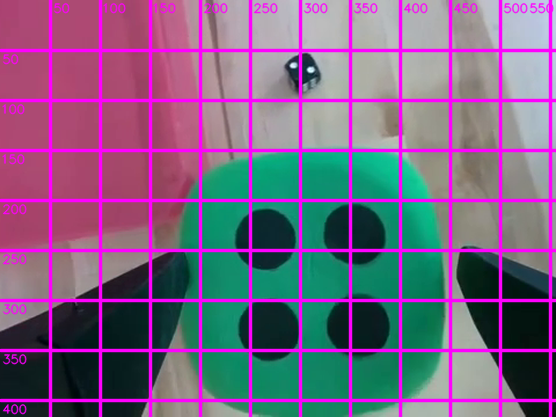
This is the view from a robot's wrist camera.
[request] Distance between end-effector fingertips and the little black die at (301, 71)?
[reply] The little black die at (301, 71) is located 10.8 cm from the end effector's fingertips.
